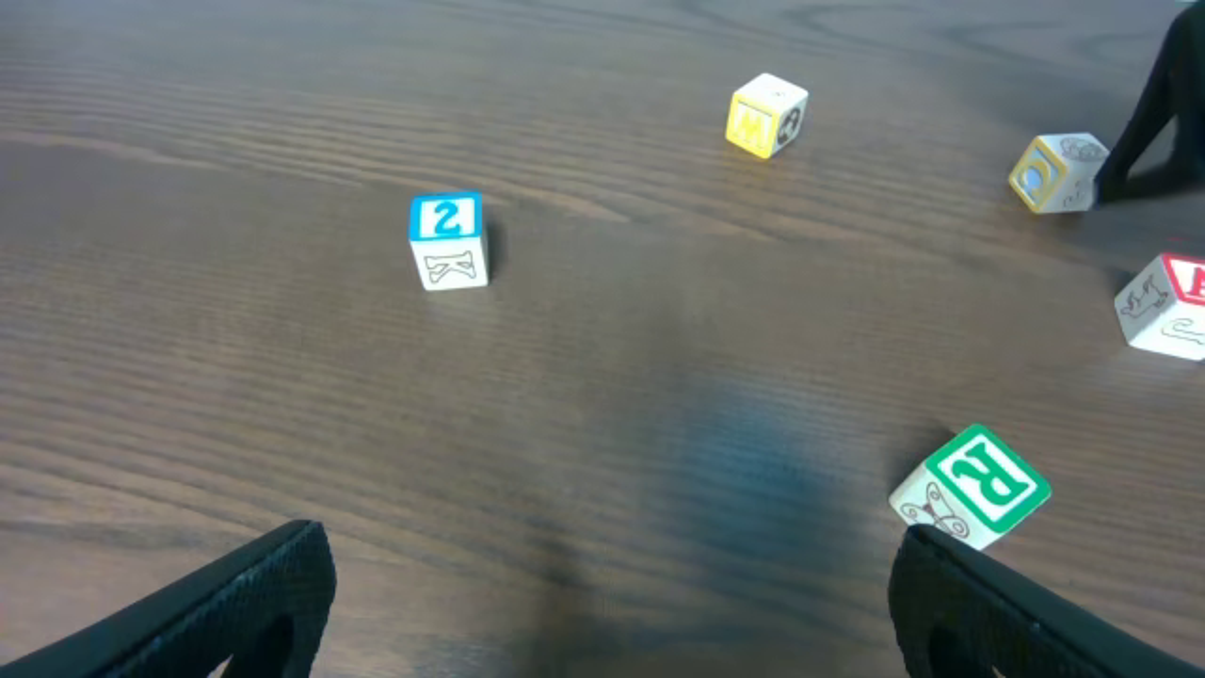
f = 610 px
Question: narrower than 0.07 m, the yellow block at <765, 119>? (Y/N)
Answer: Y

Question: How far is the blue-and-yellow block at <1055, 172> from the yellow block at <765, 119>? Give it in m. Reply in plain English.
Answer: The distance of the blue-and-yellow block at <1055, 172> from the yellow block at <765, 119> is about 0.146 m.

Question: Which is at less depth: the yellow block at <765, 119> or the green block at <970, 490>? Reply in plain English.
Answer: In the depth comparison of the yellow block at <765, 119> and the green block at <970, 490>, the closer one is the green block.

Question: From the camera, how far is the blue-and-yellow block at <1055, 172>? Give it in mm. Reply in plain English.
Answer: The camera sees the blue-and-yellow block at <1055, 172> at a depth of 303 mm.

